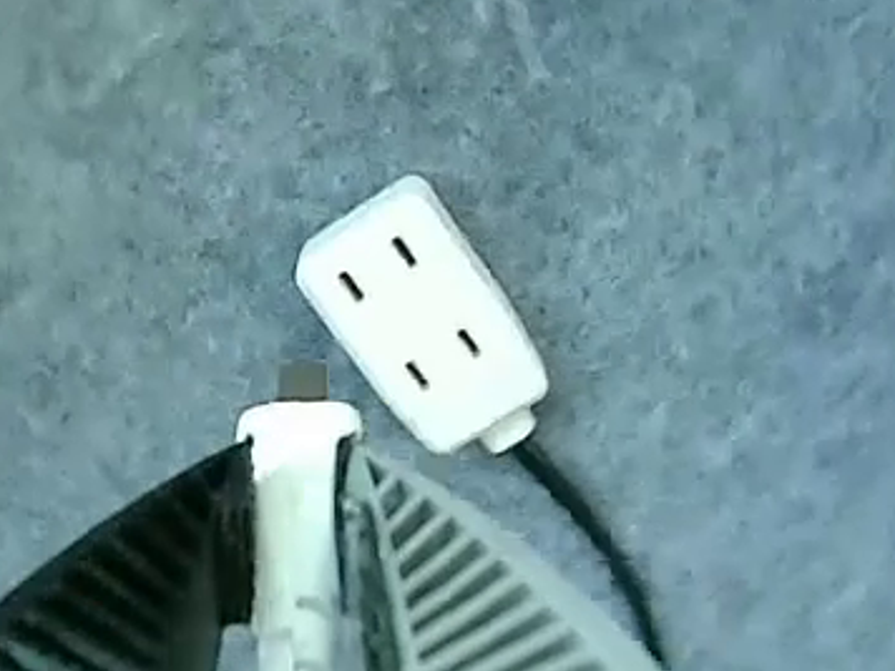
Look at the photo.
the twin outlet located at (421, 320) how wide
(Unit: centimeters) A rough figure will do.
3
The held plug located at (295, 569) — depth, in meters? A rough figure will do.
0.13
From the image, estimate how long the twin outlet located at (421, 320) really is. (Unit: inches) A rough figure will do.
2
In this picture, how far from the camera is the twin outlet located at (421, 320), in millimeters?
216
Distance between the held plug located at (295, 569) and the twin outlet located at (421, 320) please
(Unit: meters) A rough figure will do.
0.09
